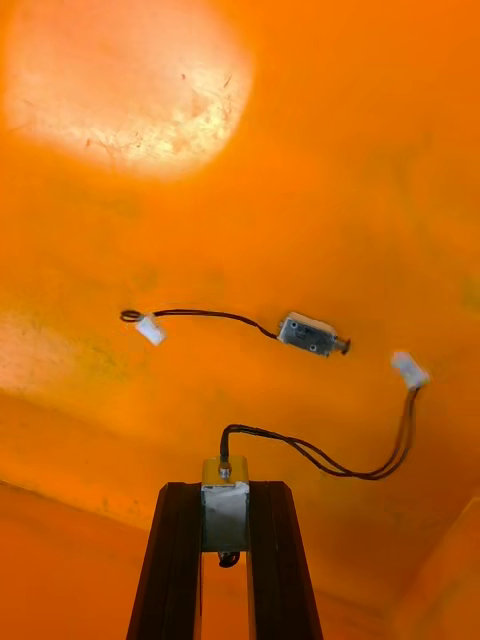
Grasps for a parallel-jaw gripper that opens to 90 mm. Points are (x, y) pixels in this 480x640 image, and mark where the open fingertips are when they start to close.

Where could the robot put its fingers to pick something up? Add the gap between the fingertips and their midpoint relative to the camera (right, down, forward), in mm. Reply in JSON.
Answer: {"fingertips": [[297, 367], [327, 294]], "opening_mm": 33, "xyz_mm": [33, 9, 158]}

